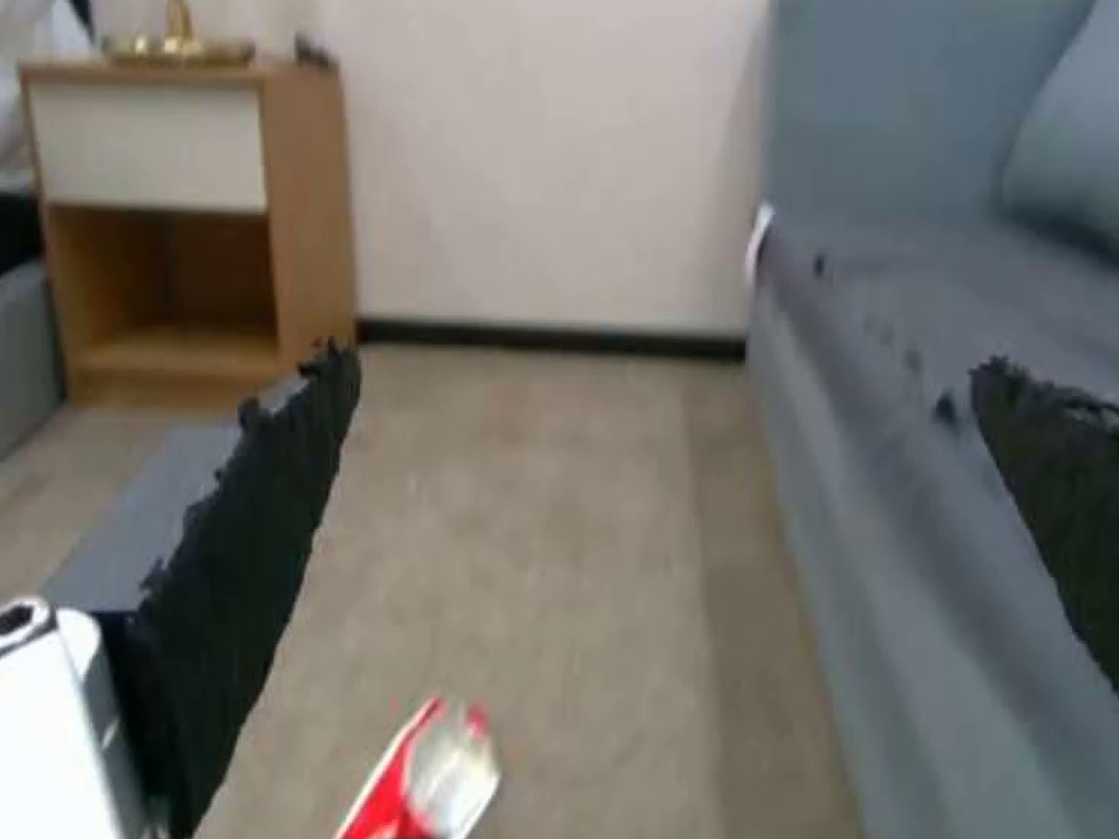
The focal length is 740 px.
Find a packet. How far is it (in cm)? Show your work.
Pixel: (424, 779)
Opposite edges: (377, 767), (475, 827)
Size in pixels = √((475 − 377)² + (827 − 767)²) = 115 px
Real size ≈ 10.0 cm
Distance from the camera = focal length × real size ÷ size in pixels = 740 × 10.0 ÷ 115 = 64.3 cm
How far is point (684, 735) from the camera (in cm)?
72.9
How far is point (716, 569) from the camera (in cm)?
95.8
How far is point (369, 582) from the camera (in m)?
0.910
